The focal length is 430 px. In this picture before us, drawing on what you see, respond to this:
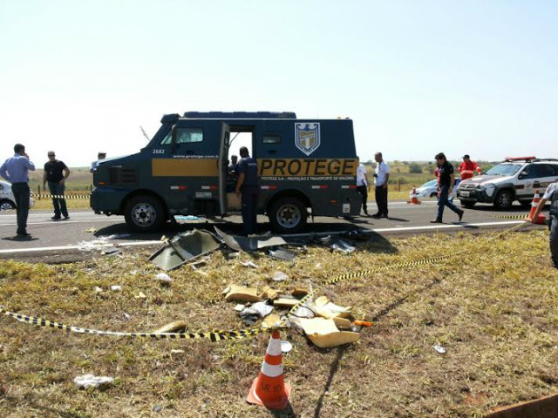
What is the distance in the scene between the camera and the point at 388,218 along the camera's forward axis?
498 inches

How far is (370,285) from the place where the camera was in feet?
20.5

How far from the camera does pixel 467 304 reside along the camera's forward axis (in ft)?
18.6

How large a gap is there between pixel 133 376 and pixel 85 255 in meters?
3.89

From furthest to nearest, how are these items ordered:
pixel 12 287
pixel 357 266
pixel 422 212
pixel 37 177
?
pixel 37 177
pixel 422 212
pixel 357 266
pixel 12 287

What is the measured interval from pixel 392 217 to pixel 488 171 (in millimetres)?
6166

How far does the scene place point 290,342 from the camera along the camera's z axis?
14.8ft

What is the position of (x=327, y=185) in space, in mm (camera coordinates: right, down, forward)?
(1060, -525, 9445)

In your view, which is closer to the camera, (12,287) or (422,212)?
(12,287)

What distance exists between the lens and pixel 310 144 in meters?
9.34

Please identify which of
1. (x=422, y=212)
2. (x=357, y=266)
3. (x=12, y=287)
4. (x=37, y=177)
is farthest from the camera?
(x=37, y=177)

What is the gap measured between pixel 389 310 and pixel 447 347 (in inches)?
37.1

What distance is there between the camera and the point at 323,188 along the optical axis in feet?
31.0

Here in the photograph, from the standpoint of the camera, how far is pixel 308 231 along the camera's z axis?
33.0 feet

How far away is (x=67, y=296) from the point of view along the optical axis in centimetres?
540

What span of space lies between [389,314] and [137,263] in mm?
3909

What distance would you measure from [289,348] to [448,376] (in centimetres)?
153

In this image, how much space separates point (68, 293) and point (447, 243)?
703 centimetres

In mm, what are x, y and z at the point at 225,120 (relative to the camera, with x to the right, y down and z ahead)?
(-1149, -1896, 9242)

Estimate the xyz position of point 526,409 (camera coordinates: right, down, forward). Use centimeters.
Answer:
(215, 175, 375)

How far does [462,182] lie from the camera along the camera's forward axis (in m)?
16.0

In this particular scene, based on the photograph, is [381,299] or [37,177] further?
[37,177]
